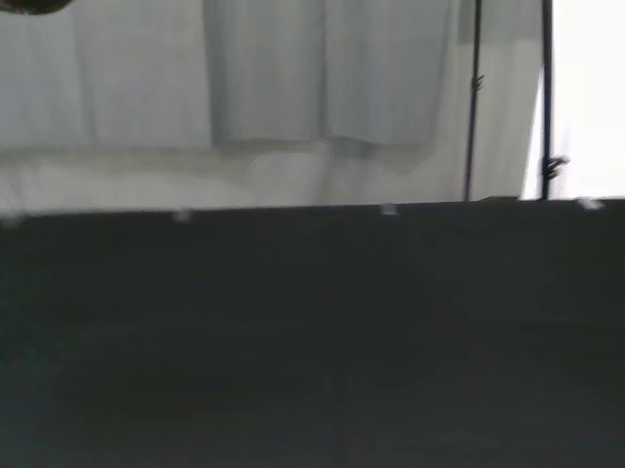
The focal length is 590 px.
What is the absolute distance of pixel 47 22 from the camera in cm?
110.7

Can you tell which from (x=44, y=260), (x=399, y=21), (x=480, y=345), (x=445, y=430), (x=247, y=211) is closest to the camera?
(x=445, y=430)

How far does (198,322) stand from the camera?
59.5 cm

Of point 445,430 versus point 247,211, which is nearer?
point 445,430

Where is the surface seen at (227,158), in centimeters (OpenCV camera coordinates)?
(-18.1, -15.7, 122.2)

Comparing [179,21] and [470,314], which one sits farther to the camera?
[179,21]

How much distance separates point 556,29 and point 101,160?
2.956 ft

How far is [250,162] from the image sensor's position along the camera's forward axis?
4.019ft

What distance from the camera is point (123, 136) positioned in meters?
1.197

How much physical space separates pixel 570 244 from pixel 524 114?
0.501m

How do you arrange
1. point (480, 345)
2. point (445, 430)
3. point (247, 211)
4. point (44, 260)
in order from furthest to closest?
1. point (247, 211)
2. point (44, 260)
3. point (480, 345)
4. point (445, 430)

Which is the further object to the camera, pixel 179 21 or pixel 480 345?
pixel 179 21

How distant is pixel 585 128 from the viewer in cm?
111.9

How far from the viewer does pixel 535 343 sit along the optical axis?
0.552m

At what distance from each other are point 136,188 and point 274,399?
34.38 inches

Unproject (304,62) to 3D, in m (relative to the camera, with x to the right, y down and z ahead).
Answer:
(-0.021, -0.328, 1.136)

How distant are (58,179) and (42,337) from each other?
761 millimetres

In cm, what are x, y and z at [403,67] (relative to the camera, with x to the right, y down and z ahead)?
(16.7, -31.8, 113.3)

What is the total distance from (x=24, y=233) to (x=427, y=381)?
0.589 m

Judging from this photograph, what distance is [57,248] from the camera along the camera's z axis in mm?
766

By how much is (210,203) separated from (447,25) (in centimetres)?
58.8

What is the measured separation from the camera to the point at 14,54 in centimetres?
112.9

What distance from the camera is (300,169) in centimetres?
122.8
